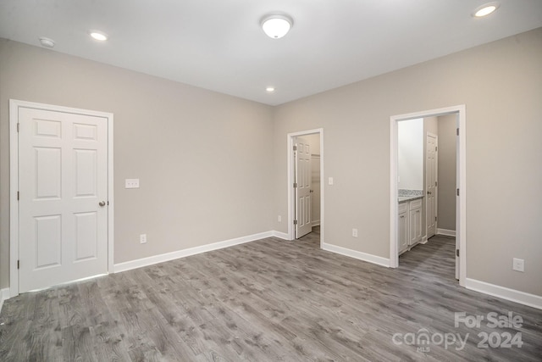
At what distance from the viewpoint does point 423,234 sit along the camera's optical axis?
15.3 feet

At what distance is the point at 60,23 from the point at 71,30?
0.12 meters

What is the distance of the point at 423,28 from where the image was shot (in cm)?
236

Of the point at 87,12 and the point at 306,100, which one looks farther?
the point at 306,100

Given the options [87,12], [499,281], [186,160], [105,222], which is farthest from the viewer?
[186,160]

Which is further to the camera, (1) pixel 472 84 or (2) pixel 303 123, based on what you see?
(2) pixel 303 123

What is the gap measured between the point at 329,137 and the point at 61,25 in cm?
367

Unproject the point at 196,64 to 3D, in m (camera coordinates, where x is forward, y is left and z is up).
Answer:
(3.18, 1.00, 1.55)

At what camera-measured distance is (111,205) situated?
127 inches

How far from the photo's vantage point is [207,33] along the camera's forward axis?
8.07 ft

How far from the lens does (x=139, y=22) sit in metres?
2.28

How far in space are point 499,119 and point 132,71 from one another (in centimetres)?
459

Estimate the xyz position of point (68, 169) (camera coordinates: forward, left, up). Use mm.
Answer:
(2934, 2500, 146)

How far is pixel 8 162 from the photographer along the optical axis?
8.49 feet

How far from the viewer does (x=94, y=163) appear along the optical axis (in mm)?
3113

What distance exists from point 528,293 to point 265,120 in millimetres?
4525

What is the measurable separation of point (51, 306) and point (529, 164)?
5094mm

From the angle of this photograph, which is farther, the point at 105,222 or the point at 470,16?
the point at 105,222

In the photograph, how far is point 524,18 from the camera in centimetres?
221

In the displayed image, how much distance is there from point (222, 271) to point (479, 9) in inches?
155

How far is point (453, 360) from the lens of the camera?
170 cm

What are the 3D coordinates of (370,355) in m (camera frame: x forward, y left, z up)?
(1.76, -0.74, -1.29)

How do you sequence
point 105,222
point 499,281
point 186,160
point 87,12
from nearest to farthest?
point 87,12 → point 499,281 → point 105,222 → point 186,160
